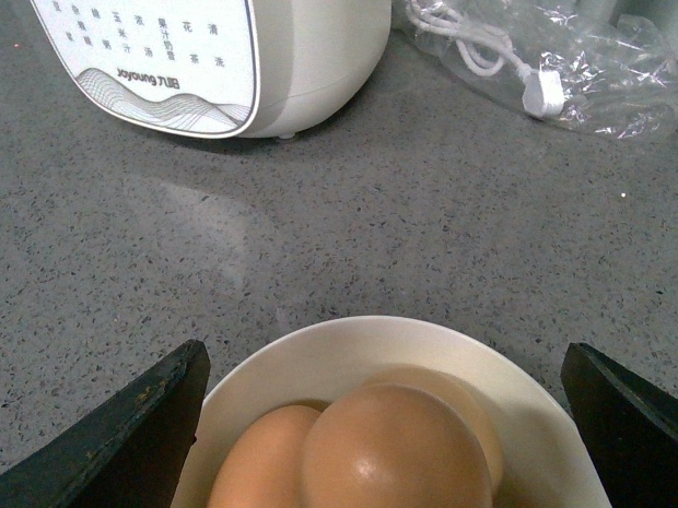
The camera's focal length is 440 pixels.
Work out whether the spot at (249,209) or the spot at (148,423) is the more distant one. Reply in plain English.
The spot at (249,209) is the more distant one.

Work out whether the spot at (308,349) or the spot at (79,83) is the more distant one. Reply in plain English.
The spot at (79,83) is the more distant one.

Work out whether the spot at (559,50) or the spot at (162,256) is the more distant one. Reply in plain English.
The spot at (559,50) is the more distant one.

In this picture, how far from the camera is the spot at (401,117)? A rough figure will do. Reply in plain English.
The camera is 33 cm from the spot at (401,117).

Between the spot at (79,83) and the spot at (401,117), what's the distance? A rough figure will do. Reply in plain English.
Estimated: 23 cm.

